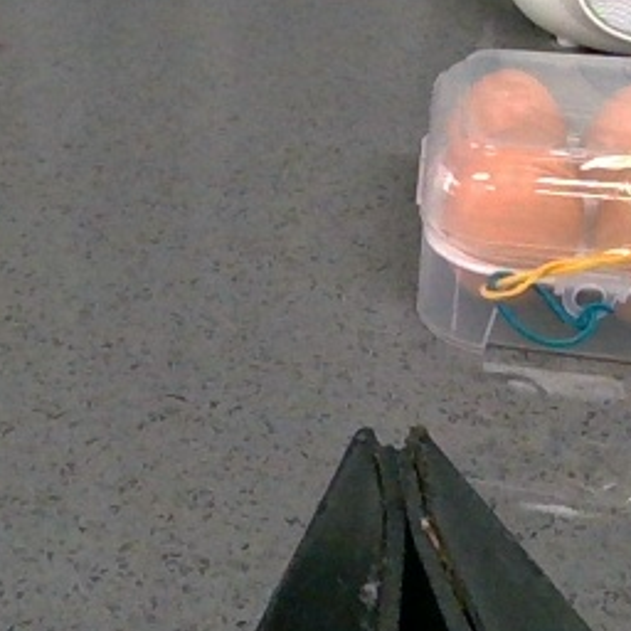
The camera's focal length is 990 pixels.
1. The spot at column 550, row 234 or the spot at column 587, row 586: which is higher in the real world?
The spot at column 550, row 234.
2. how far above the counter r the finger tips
11.7 cm.
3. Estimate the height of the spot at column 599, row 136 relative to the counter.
5.5 cm.
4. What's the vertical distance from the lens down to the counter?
18.9 cm.
